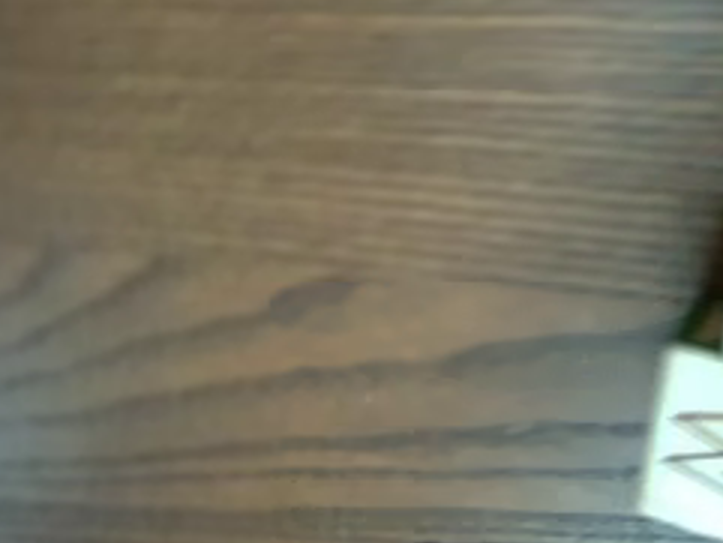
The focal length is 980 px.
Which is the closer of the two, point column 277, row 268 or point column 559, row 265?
Point column 559, row 265.
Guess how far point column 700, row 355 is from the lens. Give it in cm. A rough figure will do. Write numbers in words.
Fourteen centimetres.
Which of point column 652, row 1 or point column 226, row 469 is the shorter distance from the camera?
Point column 652, row 1.
